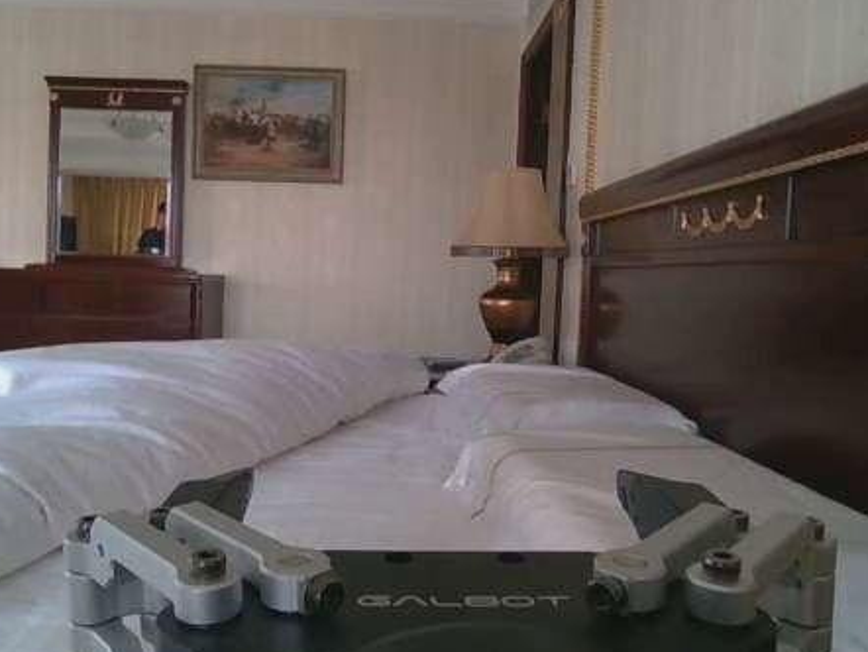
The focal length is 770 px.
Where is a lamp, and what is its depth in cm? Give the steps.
Position in the image: (511, 228)
Edge pixels: (483, 177), (535, 321)
Apparent span = sqrt((535 - 483)^2 + (321 - 177)^2) = 153 px
Physical span: about 55.7 cm
Depth = focal length * physical span / apparent span = 770 * 55.7 / 153 = 280.3 cm
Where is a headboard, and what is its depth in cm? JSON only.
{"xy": [815, 281], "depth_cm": 109.9}
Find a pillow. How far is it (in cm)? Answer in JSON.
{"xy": [493, 399], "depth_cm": 170.8}
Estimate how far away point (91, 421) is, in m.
1.02
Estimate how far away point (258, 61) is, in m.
4.06
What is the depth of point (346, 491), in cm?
124.4
